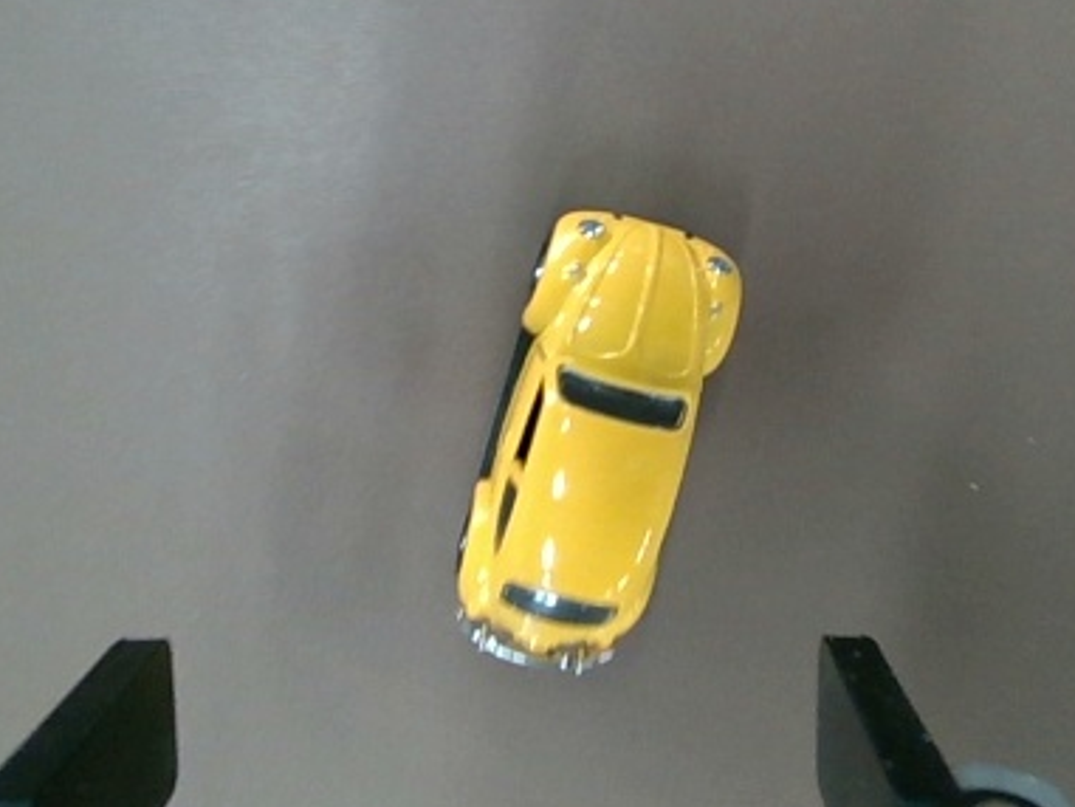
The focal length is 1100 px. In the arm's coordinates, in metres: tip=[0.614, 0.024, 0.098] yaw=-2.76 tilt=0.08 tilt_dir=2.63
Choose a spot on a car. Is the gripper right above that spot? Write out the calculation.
Car: pixel (602, 438)
Spot straight below the gripper: (501, 496)
Gap right in the picture ≈ 0.021 m
Gap up in the picture ≈ 0.014 m
Picture right, in the arm's axes = (cos(yaw), sin(yaw)) = (cos(-2.76), sin(-2.76)) = (-0.928, -0.372)
Picture up, in the arm's axes = (-sin(yaw), cos(yaw)) = (0.372, -0.928)
Move = gap right × picture right + gap up × picture up = 0.021 × (-0.928, -0.372) + 0.014 × (0.372, -0.928) = (-0.014, -0.021) m
Goal = tip + move = (0.614, 0.024) + (-0.014, -0.021) = (0.600, 0.003) m
Length of the move = √((-0.014)² + (-0.021)²) = 0.025 m
Lined up (within 0.02 m)? 0.025 ≥ 0.02, so no
